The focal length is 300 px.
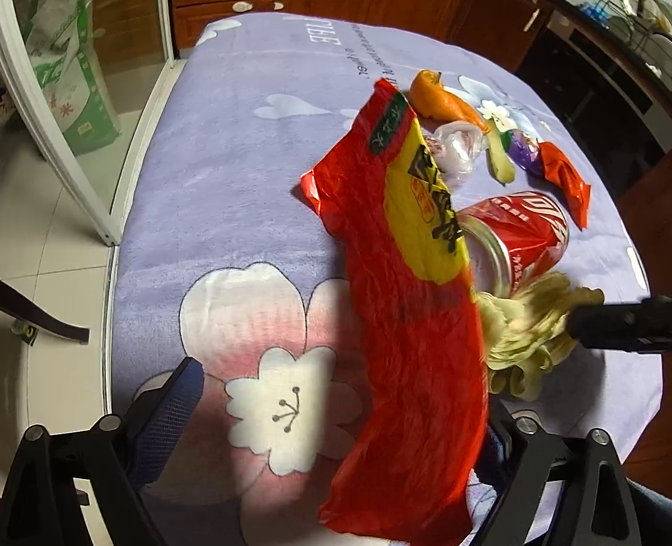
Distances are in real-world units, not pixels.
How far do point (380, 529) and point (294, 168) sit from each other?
0.199 meters

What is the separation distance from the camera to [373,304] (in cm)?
14.0

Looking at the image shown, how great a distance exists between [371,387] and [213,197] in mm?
137

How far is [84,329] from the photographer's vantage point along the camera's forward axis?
0.499 metres

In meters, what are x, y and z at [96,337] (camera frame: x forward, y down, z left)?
(0.514, 0.144, 0.537)

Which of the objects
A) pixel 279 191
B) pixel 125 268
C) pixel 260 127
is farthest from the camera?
pixel 260 127

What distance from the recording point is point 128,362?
11.6 cm

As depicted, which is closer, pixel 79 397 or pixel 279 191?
pixel 279 191

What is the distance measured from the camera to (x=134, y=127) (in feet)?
2.475

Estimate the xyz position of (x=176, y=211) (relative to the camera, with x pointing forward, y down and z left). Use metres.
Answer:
(0.156, -0.036, 0.092)

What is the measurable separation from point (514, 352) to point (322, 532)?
130 millimetres

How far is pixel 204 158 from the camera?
0.177 meters

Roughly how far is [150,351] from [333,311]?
0.093m

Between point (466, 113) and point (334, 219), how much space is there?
187mm

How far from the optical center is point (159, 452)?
6.6 cm

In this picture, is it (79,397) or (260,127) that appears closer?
(260,127)

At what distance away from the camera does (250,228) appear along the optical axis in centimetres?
16.1

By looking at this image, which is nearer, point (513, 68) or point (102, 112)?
point (102, 112)

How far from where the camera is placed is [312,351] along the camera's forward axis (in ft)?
0.459

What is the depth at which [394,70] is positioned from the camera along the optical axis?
0.284m

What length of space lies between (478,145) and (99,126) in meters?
1.041

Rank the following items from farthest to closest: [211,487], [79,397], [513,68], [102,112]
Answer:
[513,68]
[102,112]
[79,397]
[211,487]

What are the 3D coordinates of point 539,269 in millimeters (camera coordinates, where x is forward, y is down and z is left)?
(139, -3, -112)
